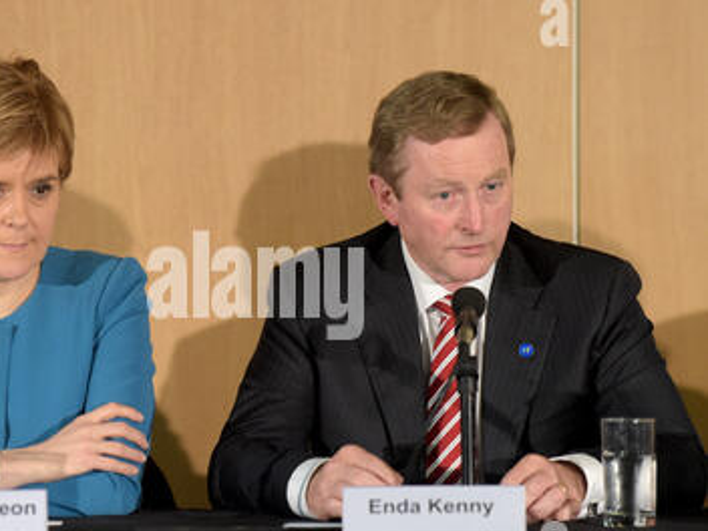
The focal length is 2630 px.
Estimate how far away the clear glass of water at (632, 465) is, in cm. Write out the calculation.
Opposite edges: (629, 418), (628, 526)
True span across the line of sight ≈ 17.8 cm
Span in pixels = √((629 - 628)² + (526 - 418)²) = 108 px
Depth = focal length × true span / span in pixels = 2630 × 17.8 / 108 = 433.5 cm
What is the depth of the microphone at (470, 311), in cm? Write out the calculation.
Opposite edges: (463, 287), (473, 340)
True span across the line of sight ≈ 9.1 cm
Span in pixels = √((473 - 463)² + (340 - 287)²) = 54 px
Depth = focal length × true span / span in pixels = 2630 × 9.1 / 54 = 443.2 cm
